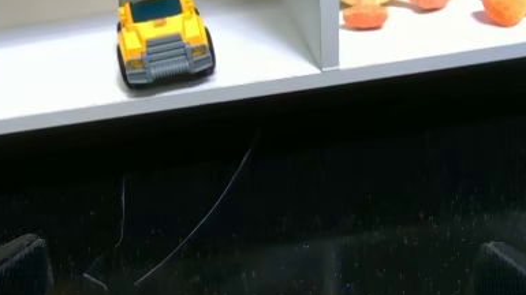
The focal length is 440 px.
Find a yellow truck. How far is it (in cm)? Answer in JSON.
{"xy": [165, 41], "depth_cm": 28.5}
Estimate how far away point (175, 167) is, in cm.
39.9
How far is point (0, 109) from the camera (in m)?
0.302
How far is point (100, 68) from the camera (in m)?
0.340
